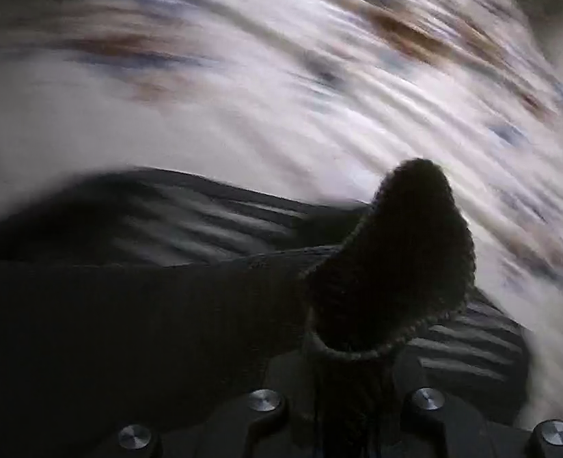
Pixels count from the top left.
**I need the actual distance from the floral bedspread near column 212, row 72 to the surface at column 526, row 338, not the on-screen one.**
around 18in

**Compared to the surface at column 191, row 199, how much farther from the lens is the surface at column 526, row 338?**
around 3in

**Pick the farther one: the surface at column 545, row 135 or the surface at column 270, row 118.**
the surface at column 545, row 135

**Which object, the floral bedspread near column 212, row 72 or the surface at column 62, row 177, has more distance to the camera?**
the floral bedspread near column 212, row 72

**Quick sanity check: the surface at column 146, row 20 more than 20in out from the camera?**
no

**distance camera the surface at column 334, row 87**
around 18in

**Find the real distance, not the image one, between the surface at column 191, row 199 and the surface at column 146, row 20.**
around 9in

